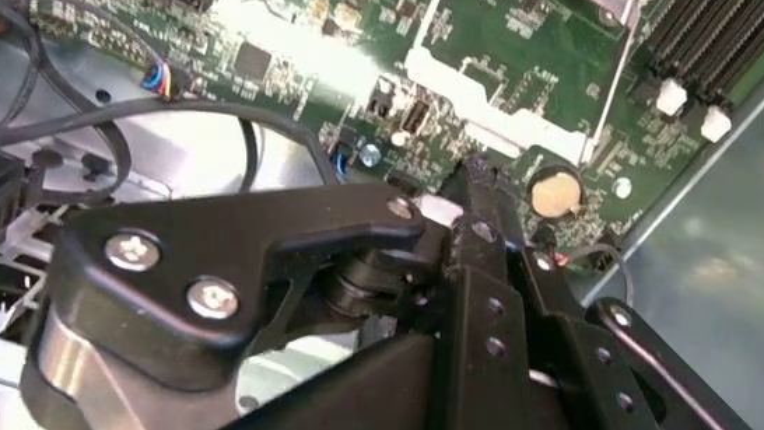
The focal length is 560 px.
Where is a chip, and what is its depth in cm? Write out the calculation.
Pixel: (251, 65)
Edges: (237, 55), (267, 70)
Span in the image = √((267 - 237)² + (70 - 55)²) = 34 px
Physical span ≈ 1.1 cm
Depth = focal length × physical span / span in the image = 560 × 1.1 / 34 = 18.1 cm
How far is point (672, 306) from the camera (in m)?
0.209
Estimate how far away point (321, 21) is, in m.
0.186
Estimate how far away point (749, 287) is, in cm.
19.0
